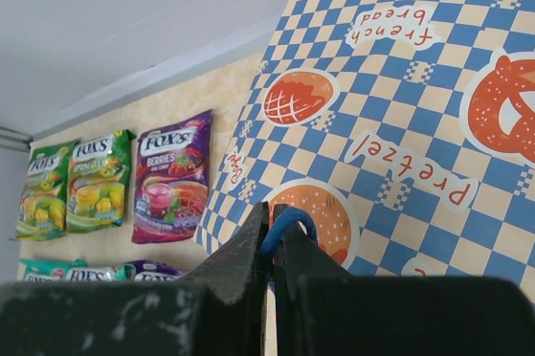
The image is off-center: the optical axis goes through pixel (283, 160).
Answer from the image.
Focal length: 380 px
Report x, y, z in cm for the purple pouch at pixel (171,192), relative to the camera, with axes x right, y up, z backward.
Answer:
[-13.9, -4.1, -46.8]
